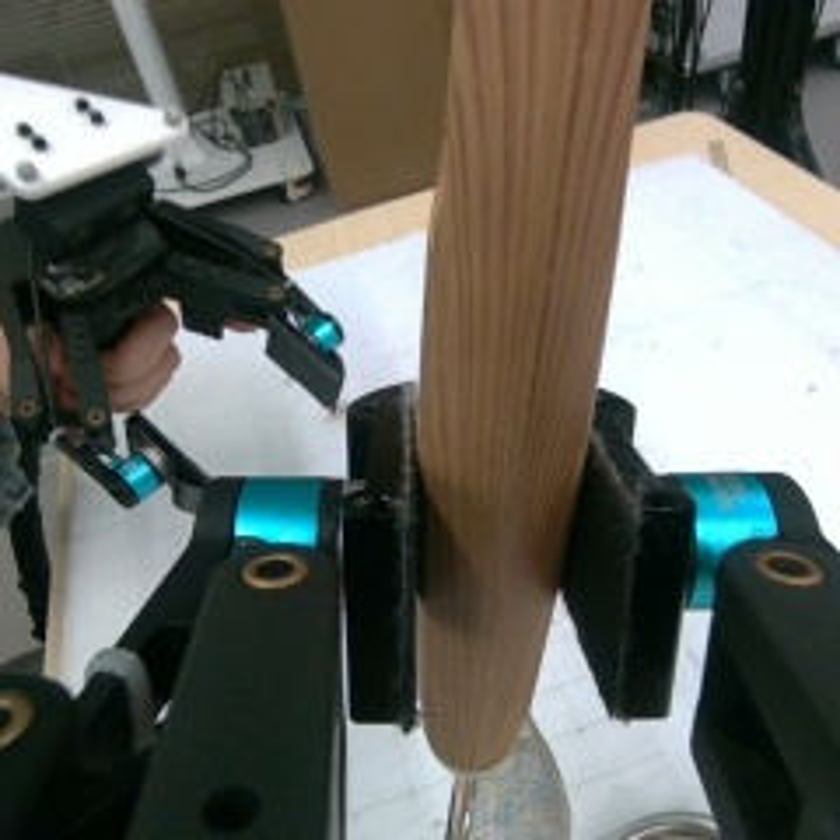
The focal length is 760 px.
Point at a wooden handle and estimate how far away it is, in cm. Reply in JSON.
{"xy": [547, 54], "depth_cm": 6.2}
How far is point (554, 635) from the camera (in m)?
0.331
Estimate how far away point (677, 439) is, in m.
0.398
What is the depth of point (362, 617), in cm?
8.0
